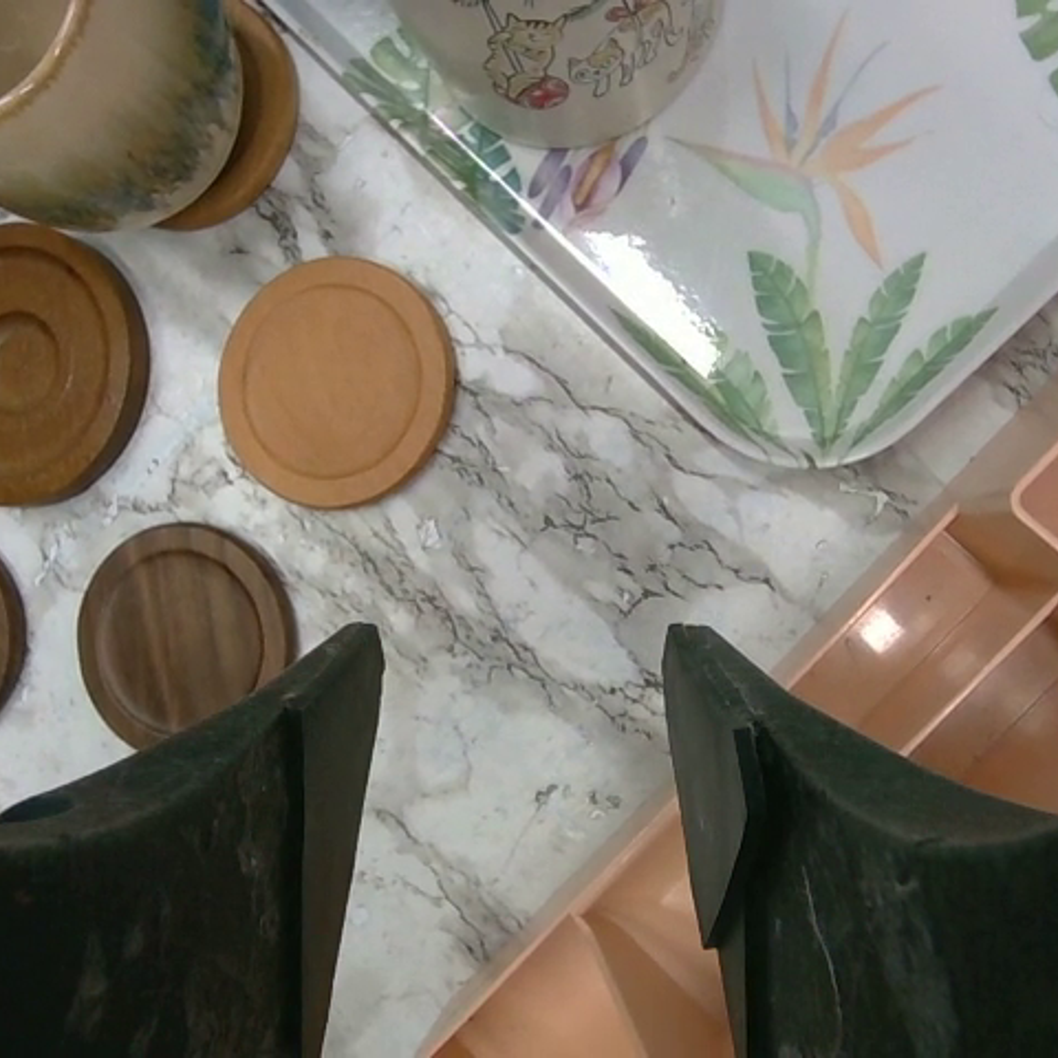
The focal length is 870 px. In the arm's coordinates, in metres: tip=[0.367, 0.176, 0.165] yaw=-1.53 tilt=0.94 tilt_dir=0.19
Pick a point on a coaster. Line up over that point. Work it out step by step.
Coaster: at (20, 364)
Going straight down, the gripper lands at: (621, 606)
Error right in the image ≈ -0.233 m
Error up in the image ≈ 0.095 m
Image right, in the arm's axes = (cos(yaw), sin(yaw)) = (cos(-1.53), sin(-1.53)) = (0.041, -0.999)
Image up, in the arm's axes = (-sin(yaw), cos(yaw)) = (0.999, 0.041)
Move = error right × image right + error up × image up = -0.233 × (0.041, -0.999) + 0.095 × (0.999, 0.041) = (0.085, 0.237) m
Target = tip + move = (0.367, 0.176) + (0.085, 0.237) = (0.452, 0.413) m
Length of the move = √(0.085² + 0.237²) = 0.252 m
Already lined up (within 0.02 m)? 0.252 ≥ 0.02, so no
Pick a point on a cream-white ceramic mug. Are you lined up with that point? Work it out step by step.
Cream-white ceramic mug: at (84, 115)
Going straight down, the gripper lands at: (621, 606)
Error right in the image ≈ -0.140 m
Error up in the image ≈ 0.142 m
Image right, in the arm's axes = (cos(yaw), sin(yaw)) = (cos(-1.53), sin(-1.53)) = (0.041, -0.999)
Image up, in the arm's axes = (-sin(yaw), cos(yaw)) = (0.999, 0.041)
Move = error right × image right + error up × image up = -0.140 × (0.041, -0.999) + 0.142 × (0.999, 0.041) = (0.136, 0.146) m
Target = tip + move = (0.367, 0.176) + (0.136, 0.146) = (0.503, 0.322) m
Length of the move = √(0.136² + 0.146²) = 0.200 m
Lined up (within 0.02 m)? 0.200 ≥ 0.02, so no
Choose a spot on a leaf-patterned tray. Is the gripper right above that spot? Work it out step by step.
Leaf-patterned tray: at (878, 177)
Going straight down, the gripper lands at: (621, 606)
Error right in the image ≈ 0.086 m
Error up in the image ≈ 0.137 m
Image right, in the arm's axes = (cos(yaw), sin(yaw)) = (cos(-1.53), sin(-1.53)) = (0.041, -0.999)
Image up, in the arm's axes = (-sin(yaw), cos(yaw)) = (0.999, 0.041)
Move = error right × image right + error up × image up = 0.086 × (0.041, -0.999) + 0.137 × (0.999, 0.041) = (0.140, -0.080) m
Target = tip + move = (0.367, 0.176) + (0.140, -0.080) = (0.507, 0.096) m
Length of the move = √(0.140² + (-0.080)²) = 0.161 m
Lined up (within 0.02 m)? 0.161 ≥ 0.02, so no
